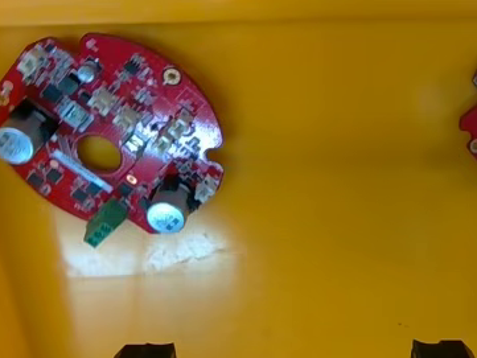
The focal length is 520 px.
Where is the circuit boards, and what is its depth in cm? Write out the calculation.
Position in the image: (112, 134)
Edges: (24, 50), (192, 211)
Apparent span = sqrt((192 - 24)^2 + (211 - 50)^2) = 233 px
Physical span ≈ 8.9 cm
Distance from the camera = focal length * physical span / apparent span = 520 * 8.9 / 233 = 19.9 cm
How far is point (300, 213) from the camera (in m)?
0.242
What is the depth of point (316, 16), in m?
0.140
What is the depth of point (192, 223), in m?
0.240
